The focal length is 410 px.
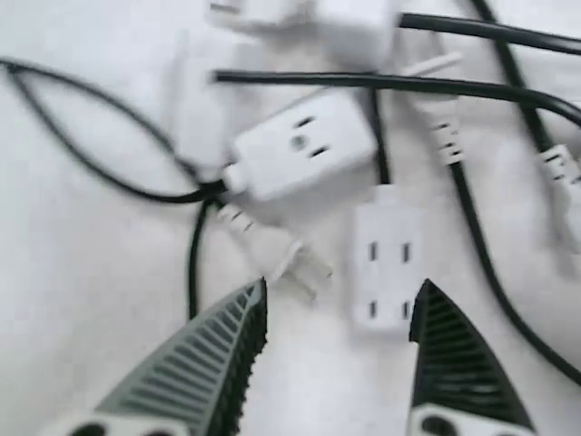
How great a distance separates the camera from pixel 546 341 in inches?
6.34

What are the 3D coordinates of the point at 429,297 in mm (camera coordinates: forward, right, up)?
(120, 43, -25)

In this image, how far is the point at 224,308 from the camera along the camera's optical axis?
115 mm

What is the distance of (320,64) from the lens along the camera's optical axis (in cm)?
14.8

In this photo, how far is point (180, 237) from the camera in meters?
0.17

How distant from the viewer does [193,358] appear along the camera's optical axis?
0.10 metres

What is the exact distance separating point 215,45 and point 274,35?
2.2 cm

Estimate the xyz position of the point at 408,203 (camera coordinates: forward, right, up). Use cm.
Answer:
(15.6, 4.8, 0.4)

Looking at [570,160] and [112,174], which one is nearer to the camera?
[570,160]

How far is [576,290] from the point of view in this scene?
156 millimetres

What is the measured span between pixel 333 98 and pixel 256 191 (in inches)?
1.66

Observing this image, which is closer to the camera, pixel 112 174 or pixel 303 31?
pixel 303 31

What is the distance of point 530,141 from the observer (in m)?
0.15

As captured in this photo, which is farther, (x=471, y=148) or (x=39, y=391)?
(x=39, y=391)

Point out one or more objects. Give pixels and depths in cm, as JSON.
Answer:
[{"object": "white outlet block", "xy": [386, 267], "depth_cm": 15.8}, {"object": "loose white two-prong plug", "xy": [292, 263], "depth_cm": 16.4}]

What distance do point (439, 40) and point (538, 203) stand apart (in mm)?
69

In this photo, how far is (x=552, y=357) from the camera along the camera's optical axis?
156 millimetres

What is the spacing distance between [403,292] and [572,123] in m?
0.08
